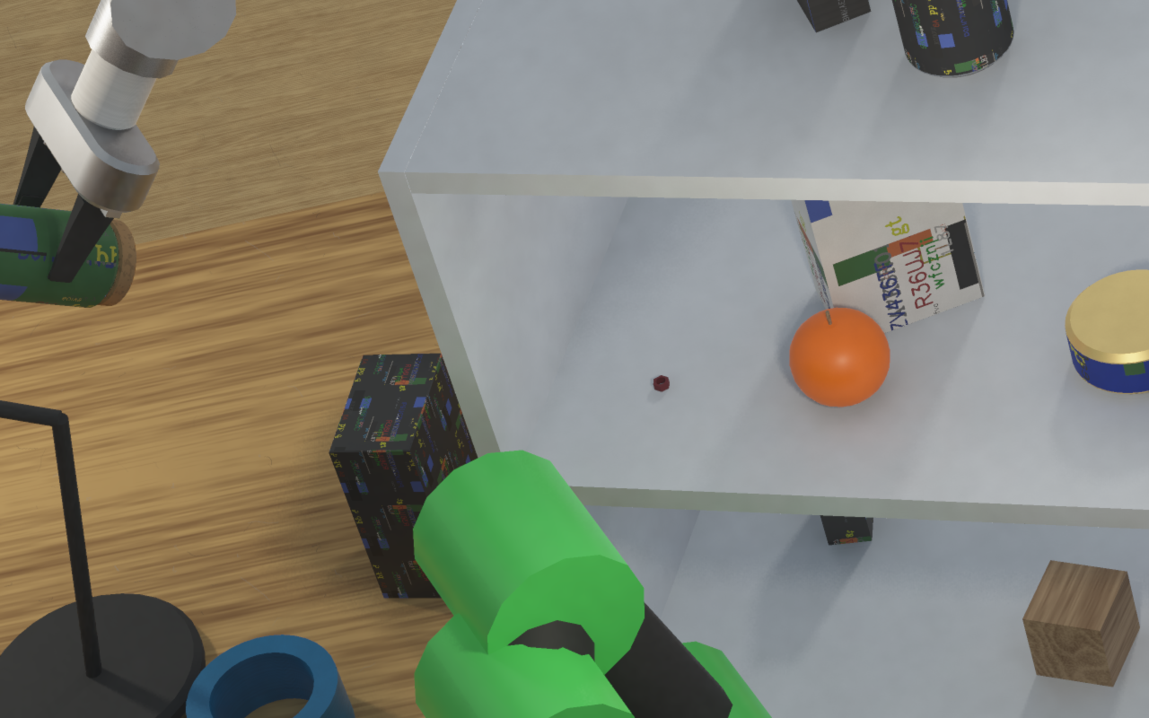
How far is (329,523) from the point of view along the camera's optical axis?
3493 millimetres

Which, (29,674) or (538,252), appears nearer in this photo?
(538,252)

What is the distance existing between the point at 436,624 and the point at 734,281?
0.400 m

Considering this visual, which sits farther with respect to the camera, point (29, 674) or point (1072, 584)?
point (29, 674)

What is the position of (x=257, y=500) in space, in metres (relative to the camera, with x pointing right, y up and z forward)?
(-0.236, -0.105, 3.531)

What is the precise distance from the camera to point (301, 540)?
348.7 centimetres

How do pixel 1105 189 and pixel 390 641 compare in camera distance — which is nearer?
pixel 1105 189

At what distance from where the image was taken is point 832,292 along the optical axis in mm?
3037

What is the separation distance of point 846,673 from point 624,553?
17.2cm

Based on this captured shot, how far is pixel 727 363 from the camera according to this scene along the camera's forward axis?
3086 millimetres

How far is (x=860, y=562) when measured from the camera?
330.8cm

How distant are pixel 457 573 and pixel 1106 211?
0.548 meters

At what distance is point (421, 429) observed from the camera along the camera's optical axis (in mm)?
3327

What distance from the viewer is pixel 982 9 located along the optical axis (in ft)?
9.137

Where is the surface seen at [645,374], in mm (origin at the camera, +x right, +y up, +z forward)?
(47, -10, 3097)

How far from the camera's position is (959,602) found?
3.257 m

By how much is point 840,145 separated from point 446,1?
2.478m
